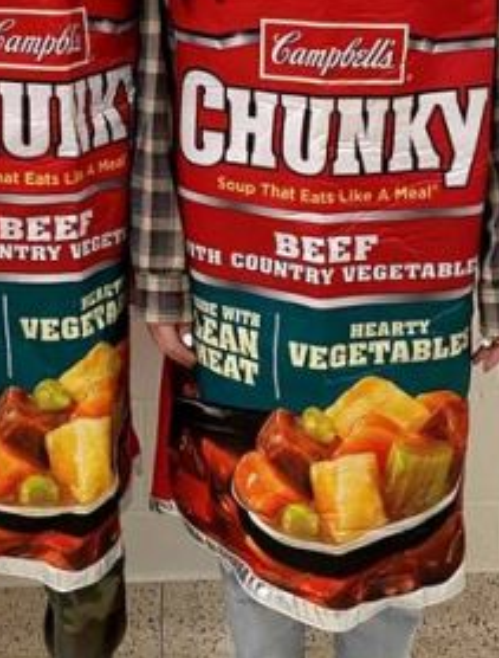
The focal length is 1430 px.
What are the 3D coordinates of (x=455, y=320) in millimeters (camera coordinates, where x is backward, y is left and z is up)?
(-1670, -235, 11)

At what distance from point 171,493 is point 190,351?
0.74 feet

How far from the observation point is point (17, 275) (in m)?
1.62

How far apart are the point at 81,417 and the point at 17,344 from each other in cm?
12

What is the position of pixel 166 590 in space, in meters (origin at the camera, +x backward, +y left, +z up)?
(-2.19, 0.13, -0.39)

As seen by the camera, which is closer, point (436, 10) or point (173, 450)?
point (436, 10)

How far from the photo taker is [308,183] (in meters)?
1.57

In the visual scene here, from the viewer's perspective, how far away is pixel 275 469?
1.68 meters

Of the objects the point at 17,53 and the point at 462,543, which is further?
the point at 462,543

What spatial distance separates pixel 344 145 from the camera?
156 centimetres

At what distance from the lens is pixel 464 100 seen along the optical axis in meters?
1.58

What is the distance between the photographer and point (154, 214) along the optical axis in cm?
166

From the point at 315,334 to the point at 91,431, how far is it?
0.29m

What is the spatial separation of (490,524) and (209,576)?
43 cm

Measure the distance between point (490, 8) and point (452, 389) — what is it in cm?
44

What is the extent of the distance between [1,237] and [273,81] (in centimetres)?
36

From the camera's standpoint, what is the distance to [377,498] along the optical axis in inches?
65.9

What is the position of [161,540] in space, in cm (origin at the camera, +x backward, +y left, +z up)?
(-218, 13, -31)

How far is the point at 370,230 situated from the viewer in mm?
1600

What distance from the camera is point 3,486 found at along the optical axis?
66.8 inches
